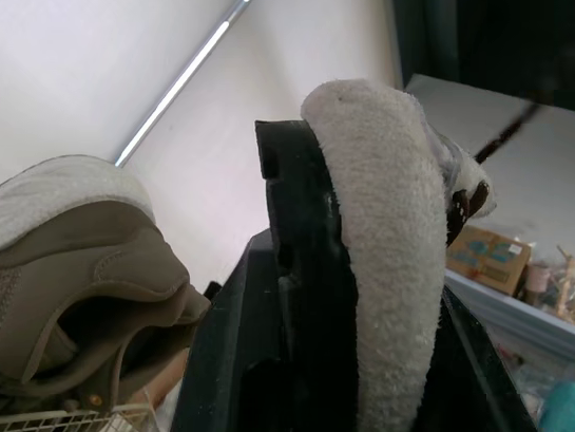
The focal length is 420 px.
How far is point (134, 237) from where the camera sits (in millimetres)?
235

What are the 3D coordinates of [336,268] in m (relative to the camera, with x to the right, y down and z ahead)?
(0.007, 0.008, 0.063)

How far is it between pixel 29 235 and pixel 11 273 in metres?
0.024

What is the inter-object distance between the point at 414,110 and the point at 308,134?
2.1 centimetres

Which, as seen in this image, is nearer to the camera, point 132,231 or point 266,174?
point 266,174

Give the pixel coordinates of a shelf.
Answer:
(537, 324)

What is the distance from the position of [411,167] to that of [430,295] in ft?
0.063

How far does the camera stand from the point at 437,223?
0.205 feet

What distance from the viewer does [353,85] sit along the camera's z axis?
3.10 inches

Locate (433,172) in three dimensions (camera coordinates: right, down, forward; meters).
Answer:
(0.023, -0.007, 0.065)

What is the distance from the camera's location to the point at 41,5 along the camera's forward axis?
2.805 feet

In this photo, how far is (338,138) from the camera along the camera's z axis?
0.069m

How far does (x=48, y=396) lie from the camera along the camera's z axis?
224 mm

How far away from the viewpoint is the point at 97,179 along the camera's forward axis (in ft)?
0.836

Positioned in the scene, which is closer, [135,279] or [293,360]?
[293,360]

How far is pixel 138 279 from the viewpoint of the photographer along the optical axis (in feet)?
0.734
